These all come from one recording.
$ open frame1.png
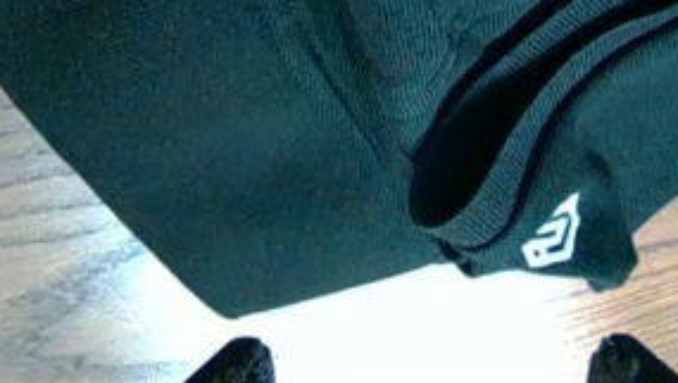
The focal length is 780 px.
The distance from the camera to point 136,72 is eighteen centimetres.
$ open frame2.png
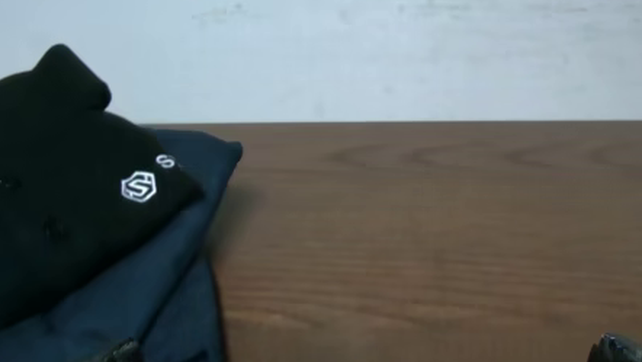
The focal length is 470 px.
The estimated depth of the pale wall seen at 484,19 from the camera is fifty-four centimetres.
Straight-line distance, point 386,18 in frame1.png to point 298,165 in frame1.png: seven centimetres.
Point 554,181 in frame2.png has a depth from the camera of forty-six centimetres.
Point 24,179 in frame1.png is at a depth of nineteen centimetres.
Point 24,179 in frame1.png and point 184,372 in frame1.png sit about nine centimetres from each other.
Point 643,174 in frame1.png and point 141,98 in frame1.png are twelve centimetres apart.
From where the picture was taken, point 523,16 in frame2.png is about fifty-three centimetres away.
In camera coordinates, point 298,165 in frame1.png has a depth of twenty centimetres.
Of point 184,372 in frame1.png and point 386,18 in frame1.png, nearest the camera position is point 386,18 in frame1.png.
